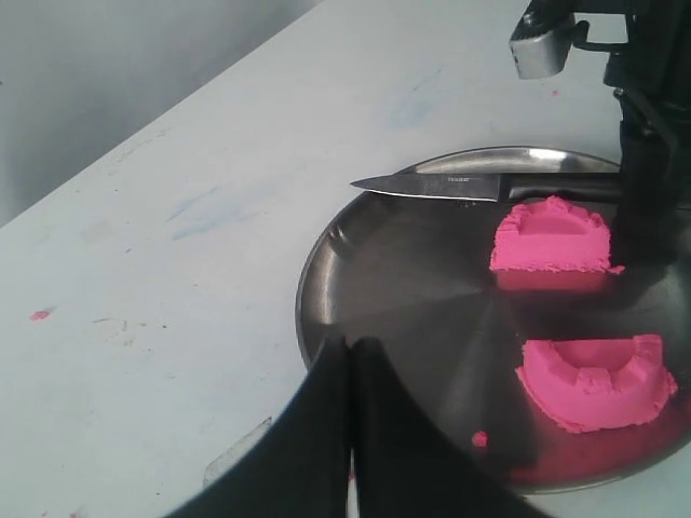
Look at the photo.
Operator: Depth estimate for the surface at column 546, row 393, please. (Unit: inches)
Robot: Maybe 10.3 in.
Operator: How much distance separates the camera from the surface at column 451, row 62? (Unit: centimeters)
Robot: The depth is 58.2 cm.
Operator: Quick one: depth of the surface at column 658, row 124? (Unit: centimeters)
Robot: That's 26.4 cm.
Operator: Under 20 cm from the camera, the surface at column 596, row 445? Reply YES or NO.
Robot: NO
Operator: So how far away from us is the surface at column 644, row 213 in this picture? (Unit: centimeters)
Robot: Close to 30.9 cm.
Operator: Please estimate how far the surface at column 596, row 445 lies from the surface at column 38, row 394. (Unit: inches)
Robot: About 13.4 in apart.
